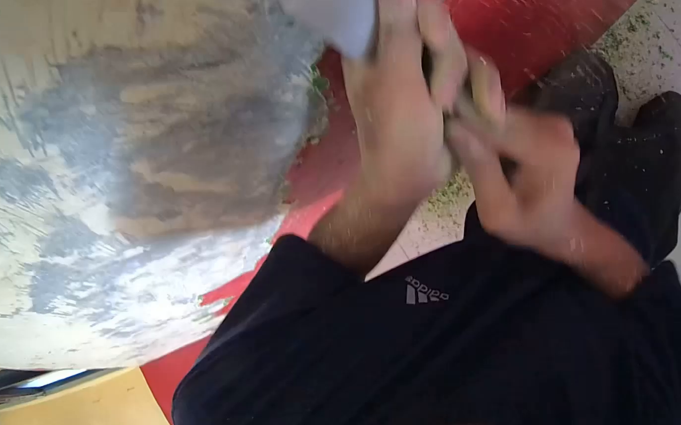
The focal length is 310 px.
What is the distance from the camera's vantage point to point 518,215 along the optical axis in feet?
0.488

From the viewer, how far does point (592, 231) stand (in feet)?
0.561

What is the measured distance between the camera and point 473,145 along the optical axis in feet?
0.484

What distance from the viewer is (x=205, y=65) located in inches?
5.12

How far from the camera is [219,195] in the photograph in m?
0.261

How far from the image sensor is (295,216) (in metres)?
0.455

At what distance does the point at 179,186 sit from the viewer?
213 mm
